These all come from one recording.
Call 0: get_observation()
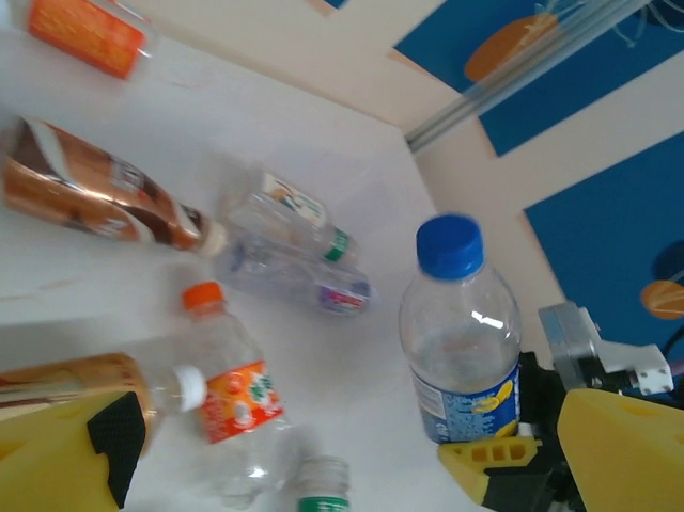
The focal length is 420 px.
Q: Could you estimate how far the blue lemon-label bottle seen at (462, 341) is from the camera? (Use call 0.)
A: 0.221 m
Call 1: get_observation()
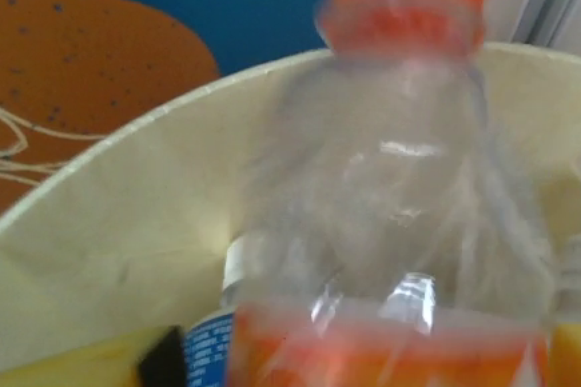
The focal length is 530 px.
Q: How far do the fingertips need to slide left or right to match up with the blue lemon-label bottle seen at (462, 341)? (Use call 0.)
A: right by 0.060 m
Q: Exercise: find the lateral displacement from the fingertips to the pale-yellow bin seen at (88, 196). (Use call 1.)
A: left by 0.070 m
